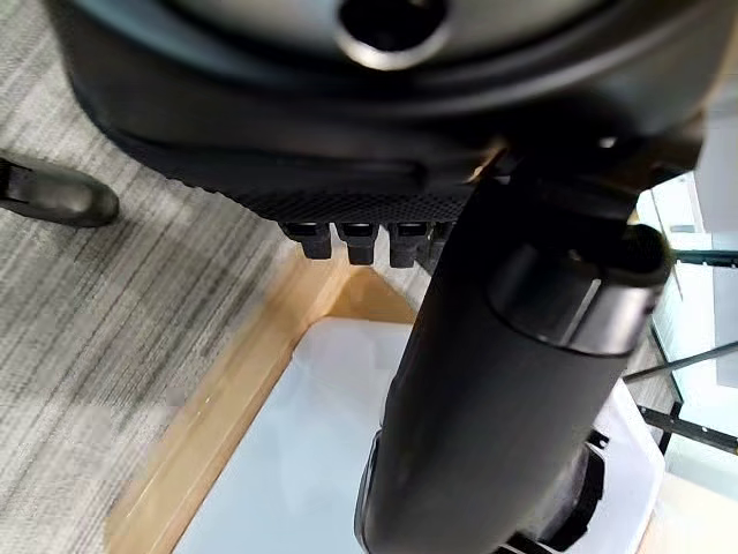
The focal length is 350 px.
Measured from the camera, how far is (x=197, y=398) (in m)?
0.515

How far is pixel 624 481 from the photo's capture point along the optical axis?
0.451 meters

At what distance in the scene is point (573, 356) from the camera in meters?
0.055

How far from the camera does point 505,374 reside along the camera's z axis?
0.188 feet

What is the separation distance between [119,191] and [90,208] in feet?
0.145

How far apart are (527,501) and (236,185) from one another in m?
0.085

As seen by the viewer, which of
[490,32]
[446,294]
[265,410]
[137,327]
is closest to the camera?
[490,32]

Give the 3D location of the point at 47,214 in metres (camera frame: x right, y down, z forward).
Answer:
(-0.400, -0.091, 0.406)

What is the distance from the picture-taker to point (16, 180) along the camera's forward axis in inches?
15.00

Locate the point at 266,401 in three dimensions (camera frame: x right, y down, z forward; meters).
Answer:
(-0.144, 0.132, 0.418)

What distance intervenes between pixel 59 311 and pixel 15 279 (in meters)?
0.056

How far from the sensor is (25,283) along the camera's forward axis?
16.32 inches

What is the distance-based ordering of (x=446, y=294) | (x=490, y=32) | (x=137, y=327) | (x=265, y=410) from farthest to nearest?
(x=137, y=327) > (x=265, y=410) > (x=446, y=294) > (x=490, y=32)

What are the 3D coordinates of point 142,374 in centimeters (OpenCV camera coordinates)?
(-34.9, 11.9, 49.5)

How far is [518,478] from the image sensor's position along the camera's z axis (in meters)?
0.067

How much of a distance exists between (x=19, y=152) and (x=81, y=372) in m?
0.278

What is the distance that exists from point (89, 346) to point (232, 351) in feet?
0.575

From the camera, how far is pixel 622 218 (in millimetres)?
54

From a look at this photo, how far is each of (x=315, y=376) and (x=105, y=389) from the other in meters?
0.324

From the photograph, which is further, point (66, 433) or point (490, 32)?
point (66, 433)

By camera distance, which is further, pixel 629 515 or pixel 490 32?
pixel 629 515

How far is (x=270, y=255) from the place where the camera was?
55.9 centimetres

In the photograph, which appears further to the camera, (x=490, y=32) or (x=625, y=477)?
(x=625, y=477)
